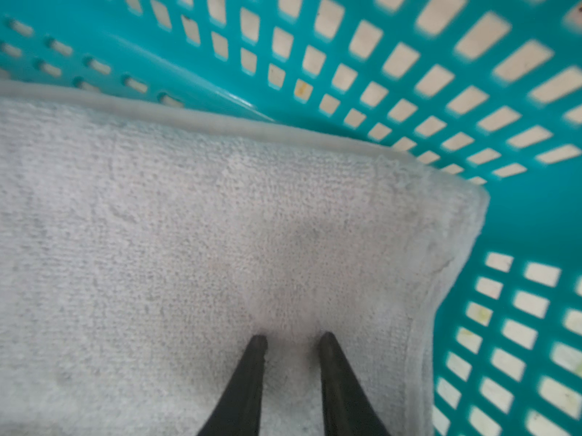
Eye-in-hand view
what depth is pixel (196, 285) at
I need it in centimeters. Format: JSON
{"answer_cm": 9.2}
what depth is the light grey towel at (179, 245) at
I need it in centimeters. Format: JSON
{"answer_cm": 9.1}
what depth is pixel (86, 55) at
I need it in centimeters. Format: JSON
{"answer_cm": 9.4}
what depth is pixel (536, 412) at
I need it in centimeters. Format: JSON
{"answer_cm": 7.9}
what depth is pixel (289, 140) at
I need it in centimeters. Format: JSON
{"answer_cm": 9.4}
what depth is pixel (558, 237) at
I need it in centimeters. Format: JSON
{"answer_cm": 8.2}
